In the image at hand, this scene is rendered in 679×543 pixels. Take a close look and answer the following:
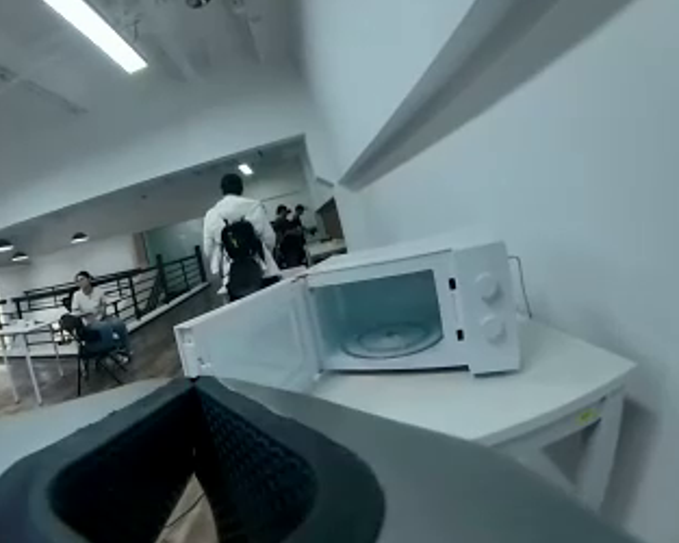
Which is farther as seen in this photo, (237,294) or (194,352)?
(237,294)

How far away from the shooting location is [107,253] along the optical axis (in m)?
3.97

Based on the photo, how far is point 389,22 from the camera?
0.99 metres

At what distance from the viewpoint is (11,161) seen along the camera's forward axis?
288.0 cm

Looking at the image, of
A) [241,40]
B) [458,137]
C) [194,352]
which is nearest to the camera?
[194,352]

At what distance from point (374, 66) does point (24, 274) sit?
5.77 meters

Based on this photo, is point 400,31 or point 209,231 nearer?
point 400,31

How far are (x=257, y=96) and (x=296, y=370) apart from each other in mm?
3477

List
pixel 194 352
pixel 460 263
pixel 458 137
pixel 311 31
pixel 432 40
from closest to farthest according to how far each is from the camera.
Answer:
pixel 194 352, pixel 460 263, pixel 432 40, pixel 458 137, pixel 311 31

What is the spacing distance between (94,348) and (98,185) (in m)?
2.06

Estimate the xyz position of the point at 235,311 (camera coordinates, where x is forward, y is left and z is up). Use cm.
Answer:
(58.4, 18.4, -7.7)

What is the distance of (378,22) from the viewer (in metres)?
1.07

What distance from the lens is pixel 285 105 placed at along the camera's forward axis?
3.38 metres

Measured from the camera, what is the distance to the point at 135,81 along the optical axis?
9.742 ft

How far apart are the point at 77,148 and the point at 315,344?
431.4cm

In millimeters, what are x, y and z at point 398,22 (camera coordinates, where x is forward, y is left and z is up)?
(941, -251, 778)

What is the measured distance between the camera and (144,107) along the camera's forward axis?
3.16 m

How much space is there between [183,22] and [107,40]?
928 mm

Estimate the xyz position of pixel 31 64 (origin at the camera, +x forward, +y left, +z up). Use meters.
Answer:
(1.846, 2.914, 2.094)

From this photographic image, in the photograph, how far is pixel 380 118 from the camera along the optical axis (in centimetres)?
149.0

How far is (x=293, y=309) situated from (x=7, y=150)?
17.372ft

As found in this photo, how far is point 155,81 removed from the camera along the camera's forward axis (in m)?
3.12
